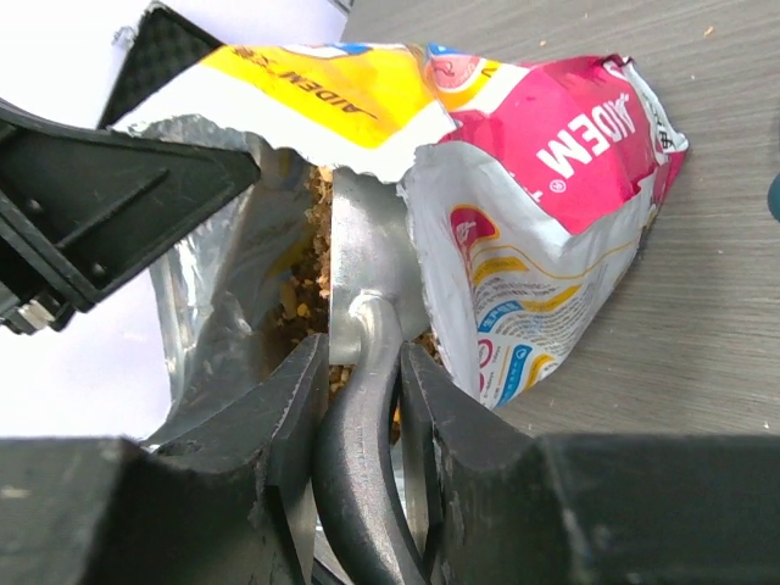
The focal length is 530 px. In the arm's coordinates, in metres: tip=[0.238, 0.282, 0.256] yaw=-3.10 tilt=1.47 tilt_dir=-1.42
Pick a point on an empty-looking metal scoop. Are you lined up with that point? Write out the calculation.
Empty-looking metal scoop: pixel (368, 261)
Going straight down, the gripper lands at: (360, 353)
Gap right in the picture: about 0.005 m
Gap up in the picture: about 0.028 m
Picture right, in the arm's axes = (cos(yaw), sin(yaw)) = (cos(-3.10), sin(-3.10)) = (-0.999, -0.042)
Picture up, in the arm's axes = (-sin(yaw), cos(yaw)) = (0.042, -0.999)
Move = gap right * picture right + gap up * picture up = 0.005 * (-0.999, -0.042) + 0.028 * (0.042, -0.999) = (-0.004, -0.028) m
Goal = tip + move = (0.238, 0.282) + (-0.004, -0.028) = (0.234, 0.254) m
Length of the move = sqrt((-0.004)^2 + (-0.028)^2) = 0.028 m
Lined up (within 0.02 m)? 0.028 >= 0.02, so no
